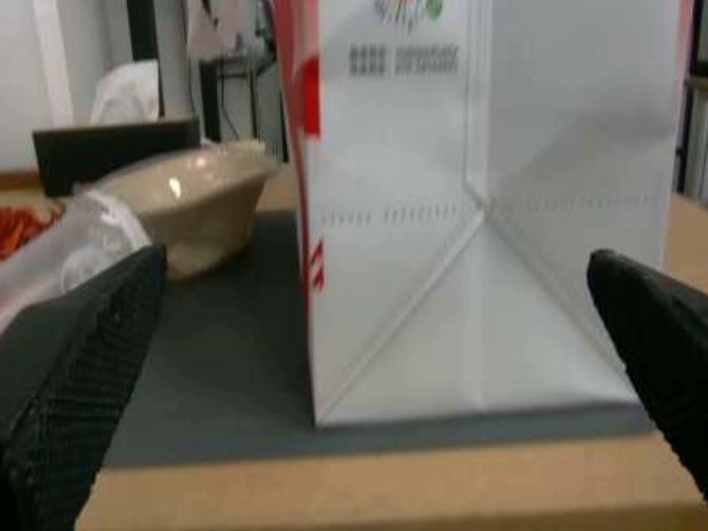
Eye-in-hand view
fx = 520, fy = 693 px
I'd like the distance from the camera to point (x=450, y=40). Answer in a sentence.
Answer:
Point (x=450, y=40) is at a depth of 9.0 inches.
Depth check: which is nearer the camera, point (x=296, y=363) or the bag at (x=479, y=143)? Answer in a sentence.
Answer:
Looking at point (x=296, y=363) and the bag at (x=479, y=143), what sits nearer the lens is the bag at (x=479, y=143).
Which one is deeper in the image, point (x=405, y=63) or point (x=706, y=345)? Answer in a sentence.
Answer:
Depth comparison of point (x=706, y=345) and point (x=405, y=63): the farther is point (x=405, y=63).
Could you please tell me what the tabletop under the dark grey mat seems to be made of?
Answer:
Light brown wood
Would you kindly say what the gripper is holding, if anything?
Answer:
Nothing, its jaws are open
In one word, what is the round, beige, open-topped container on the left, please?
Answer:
Bowl
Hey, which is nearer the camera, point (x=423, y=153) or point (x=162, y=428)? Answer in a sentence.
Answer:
Point (x=423, y=153) and point (x=162, y=428) differ in depth, and the closer of them is point (x=423, y=153).
